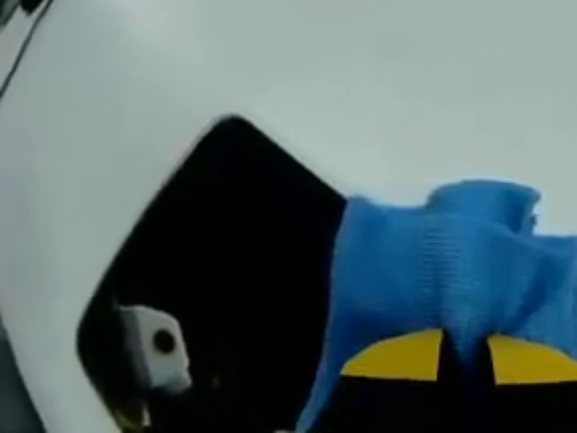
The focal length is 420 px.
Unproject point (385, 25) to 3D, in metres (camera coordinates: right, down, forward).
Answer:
(0.043, -0.091, 0.184)

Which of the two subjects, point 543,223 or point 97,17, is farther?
point 97,17

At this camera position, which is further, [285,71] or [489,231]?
[285,71]

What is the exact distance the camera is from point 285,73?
0.20m

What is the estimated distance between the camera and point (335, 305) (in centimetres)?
14.0

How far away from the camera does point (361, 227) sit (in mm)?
137

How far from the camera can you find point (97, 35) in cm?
31.2

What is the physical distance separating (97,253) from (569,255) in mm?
227

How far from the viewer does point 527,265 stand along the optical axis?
0.10 metres

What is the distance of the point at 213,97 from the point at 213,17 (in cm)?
6.6

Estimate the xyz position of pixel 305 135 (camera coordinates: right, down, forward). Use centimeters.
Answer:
(0.7, -3.5, 18.4)

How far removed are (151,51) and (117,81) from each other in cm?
3.3

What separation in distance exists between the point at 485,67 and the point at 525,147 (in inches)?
1.65

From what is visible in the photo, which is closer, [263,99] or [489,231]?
[489,231]

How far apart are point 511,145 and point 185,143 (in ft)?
0.52

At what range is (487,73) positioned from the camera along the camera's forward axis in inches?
6.06

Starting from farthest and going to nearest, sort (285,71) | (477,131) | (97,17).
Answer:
(97,17) > (285,71) > (477,131)

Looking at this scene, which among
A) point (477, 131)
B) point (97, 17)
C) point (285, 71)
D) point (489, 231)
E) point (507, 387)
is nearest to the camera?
point (507, 387)

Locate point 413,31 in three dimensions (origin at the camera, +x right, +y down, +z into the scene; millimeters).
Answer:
(55, -86, 176)

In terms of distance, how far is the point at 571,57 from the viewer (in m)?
0.14

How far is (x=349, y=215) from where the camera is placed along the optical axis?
0.14 meters

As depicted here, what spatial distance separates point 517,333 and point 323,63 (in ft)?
0.48

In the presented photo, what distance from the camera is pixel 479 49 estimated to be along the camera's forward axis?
0.16 meters
